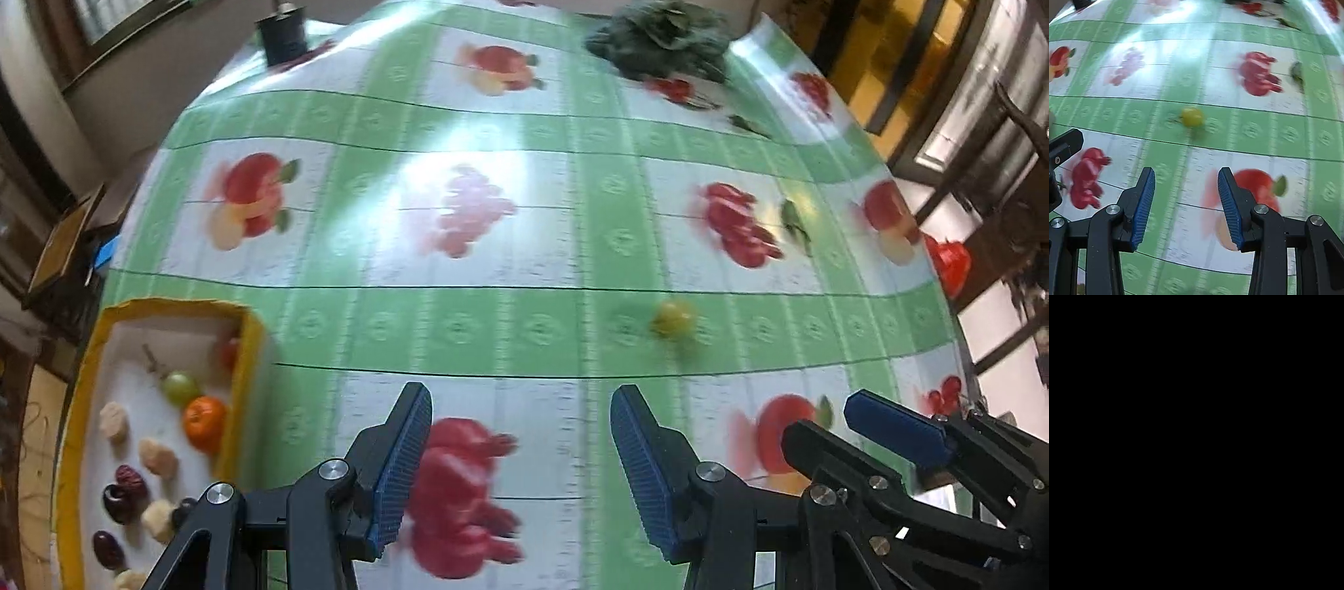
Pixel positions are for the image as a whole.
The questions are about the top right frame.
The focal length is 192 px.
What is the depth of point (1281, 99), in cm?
23.0
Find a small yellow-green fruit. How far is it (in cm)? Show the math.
Location: (1191, 117)
Opposite edges: (1180, 120), (1203, 115)
Size in pixels = sqrt((1203 - 1180)^2 + (120 - 115)^2) = 24 px
Actual size ≈ 2.8 cm
Distance from the camera = focal length * actual size / size in pixels = 192 * 2.8 / 24 = 22.4 cm
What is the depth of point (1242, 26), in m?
0.313
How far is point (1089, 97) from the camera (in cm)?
29.5
